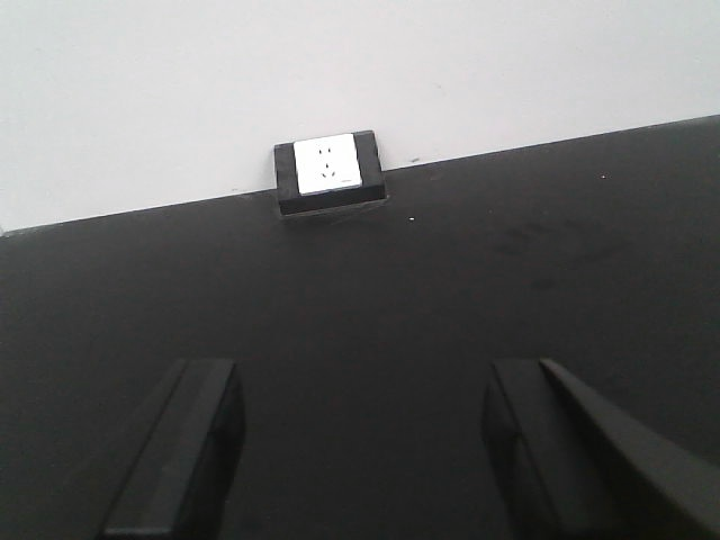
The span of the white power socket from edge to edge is 8.5 centimeters.
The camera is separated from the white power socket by 76.3 centimeters.
